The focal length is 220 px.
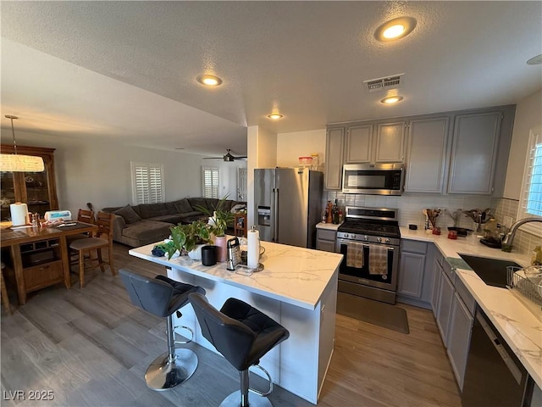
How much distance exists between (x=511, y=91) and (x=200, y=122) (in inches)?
143

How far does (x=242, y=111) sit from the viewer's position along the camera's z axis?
104 inches

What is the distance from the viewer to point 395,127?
2.80 meters

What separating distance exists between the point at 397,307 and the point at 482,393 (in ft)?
4.70

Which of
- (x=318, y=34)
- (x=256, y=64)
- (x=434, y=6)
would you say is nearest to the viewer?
(x=434, y=6)

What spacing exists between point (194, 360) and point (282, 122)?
114 inches

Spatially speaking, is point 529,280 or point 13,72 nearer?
point 529,280

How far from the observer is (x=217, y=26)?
117 centimetres

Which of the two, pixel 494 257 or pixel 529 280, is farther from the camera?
pixel 494 257

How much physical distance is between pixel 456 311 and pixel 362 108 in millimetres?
2109

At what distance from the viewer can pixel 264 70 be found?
5.36ft

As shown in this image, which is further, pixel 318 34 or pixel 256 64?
pixel 256 64

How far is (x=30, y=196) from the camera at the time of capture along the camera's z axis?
4.21 meters

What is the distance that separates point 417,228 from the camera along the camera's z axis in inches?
113

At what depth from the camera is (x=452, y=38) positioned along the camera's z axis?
123 centimetres

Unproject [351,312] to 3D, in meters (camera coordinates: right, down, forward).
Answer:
(0.93, 1.26, 2.54)

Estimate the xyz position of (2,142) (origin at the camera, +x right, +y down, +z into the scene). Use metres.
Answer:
(-5.13, -1.17, 4.19)

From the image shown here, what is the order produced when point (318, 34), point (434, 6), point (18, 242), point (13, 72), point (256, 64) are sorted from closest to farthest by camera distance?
1. point (434, 6)
2. point (318, 34)
3. point (256, 64)
4. point (13, 72)
5. point (18, 242)

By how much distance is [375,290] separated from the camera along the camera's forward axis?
275 centimetres

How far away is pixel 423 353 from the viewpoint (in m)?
1.97

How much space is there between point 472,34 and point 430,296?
2523 mm

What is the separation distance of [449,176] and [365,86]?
1.65 m

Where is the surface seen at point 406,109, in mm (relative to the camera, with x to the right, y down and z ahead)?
(1544, -1070, 2504)
